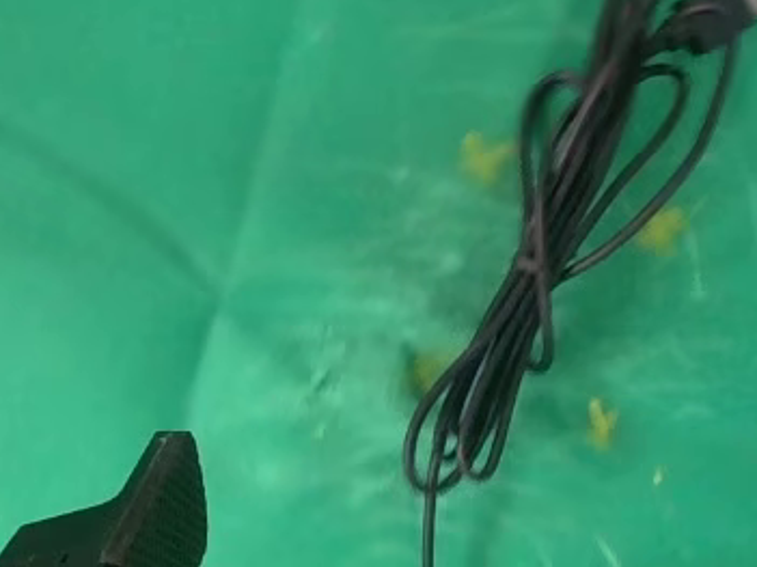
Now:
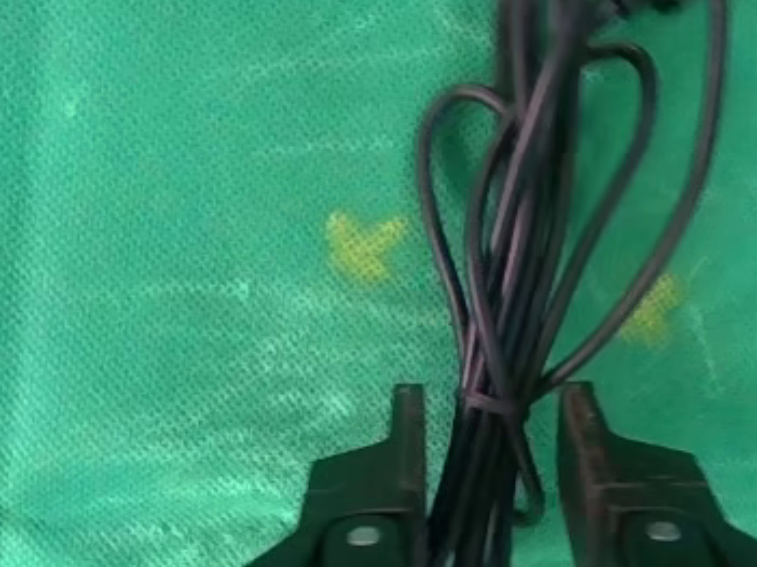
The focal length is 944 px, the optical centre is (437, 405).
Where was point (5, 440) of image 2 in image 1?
[232, 253]
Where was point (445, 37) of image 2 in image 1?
[558, 29]
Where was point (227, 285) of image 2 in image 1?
[393, 170]
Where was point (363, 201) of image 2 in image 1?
[488, 128]
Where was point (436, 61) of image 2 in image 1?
[550, 43]
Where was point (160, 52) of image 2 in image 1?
[377, 12]
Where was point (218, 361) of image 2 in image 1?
[379, 221]
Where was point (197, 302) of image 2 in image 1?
[372, 179]
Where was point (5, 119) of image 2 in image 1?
[272, 40]
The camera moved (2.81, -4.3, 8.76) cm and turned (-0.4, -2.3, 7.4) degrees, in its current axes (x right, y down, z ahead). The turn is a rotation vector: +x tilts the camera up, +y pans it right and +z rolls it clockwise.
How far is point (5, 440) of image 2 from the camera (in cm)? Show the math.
Match in image 1: (232, 253)
Lens distortion: small
Corrected for the turn = (232, 253) rotated by (0.4, 2.3, -7.4) degrees = (253, 273)
Disparity in x = 253 - 5 = 248 px
Pixels from centre = 253 - 437 = -184 px
Depth = (focal length * move right - pixels from centre * move ahead) / disparity = (944 * 2.81 - (-184) * 8.76) / 248 = (2652.64 - (-1611.84)) / 248 = 4264.48 / 248 = 17.2 cm
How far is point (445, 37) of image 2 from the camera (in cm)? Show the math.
Match in image 1: (558, 29)
Lens distortion: small
Corrected for the turn = (558, 29) rotated by (0.4, 2.3, -7.4) degrees = (547, 4)
Disparity in x = 547 - 445 = 102 px
Pixels from centre = 547 - 437 = 110 px
Depth = (focal length * move right - pixels from centre * move ahead) / disparity = (944 * 2.81 - 110 * 8.76) / 102 = (2652.64 - 963.6) / 102 = 1689.04 / 102 = 16.6 cm
